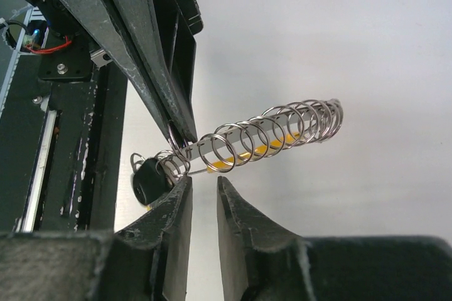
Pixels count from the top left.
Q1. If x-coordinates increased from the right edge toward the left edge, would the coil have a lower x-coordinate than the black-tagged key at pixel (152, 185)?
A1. yes

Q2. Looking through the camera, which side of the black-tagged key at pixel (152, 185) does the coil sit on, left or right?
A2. right

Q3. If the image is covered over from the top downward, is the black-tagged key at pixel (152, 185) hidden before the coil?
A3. no

